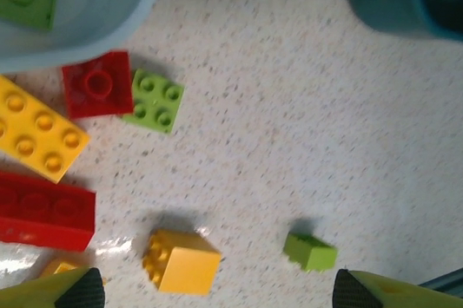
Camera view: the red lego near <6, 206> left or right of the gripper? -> Left, no doubt.
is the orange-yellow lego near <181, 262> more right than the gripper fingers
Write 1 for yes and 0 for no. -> 0
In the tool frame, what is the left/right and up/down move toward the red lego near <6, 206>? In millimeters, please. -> The gripper should go 106 millimeters left and 23 millimeters down.
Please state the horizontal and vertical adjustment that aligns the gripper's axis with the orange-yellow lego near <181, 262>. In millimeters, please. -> You'd move 24 millimeters left and 84 millimeters down.
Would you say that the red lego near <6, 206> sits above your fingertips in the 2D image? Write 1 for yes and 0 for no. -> 1.
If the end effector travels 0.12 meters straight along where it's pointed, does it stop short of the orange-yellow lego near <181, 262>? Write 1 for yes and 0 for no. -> 0
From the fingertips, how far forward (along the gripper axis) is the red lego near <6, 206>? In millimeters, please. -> 70 millimeters.
